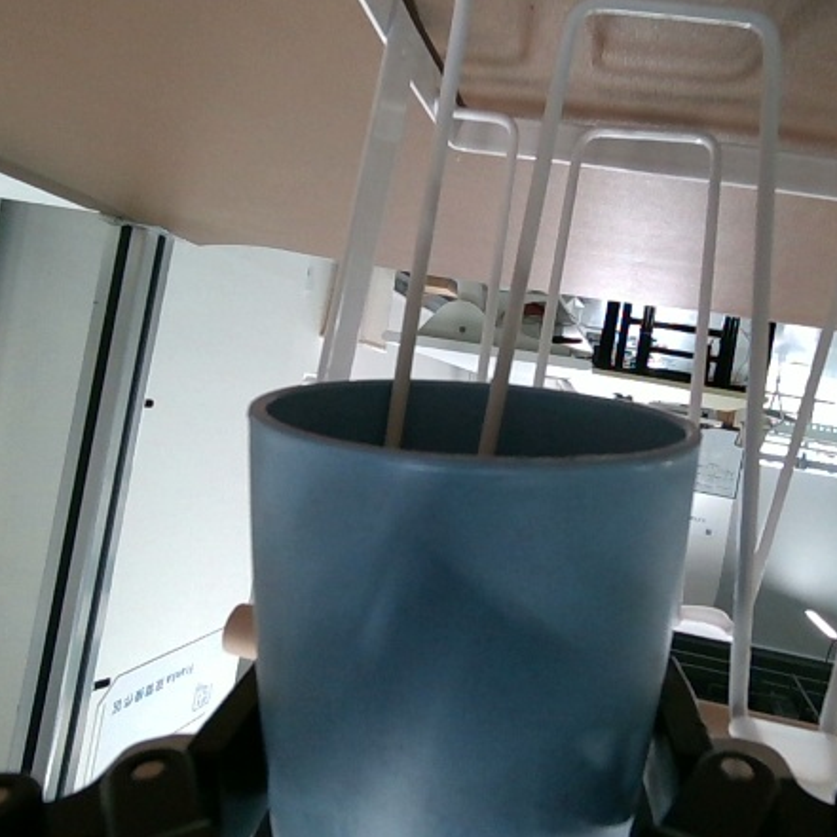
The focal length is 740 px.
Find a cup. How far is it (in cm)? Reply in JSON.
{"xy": [471, 621], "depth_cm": 9.4}
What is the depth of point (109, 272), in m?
0.621
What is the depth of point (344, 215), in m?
0.436
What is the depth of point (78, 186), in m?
0.503
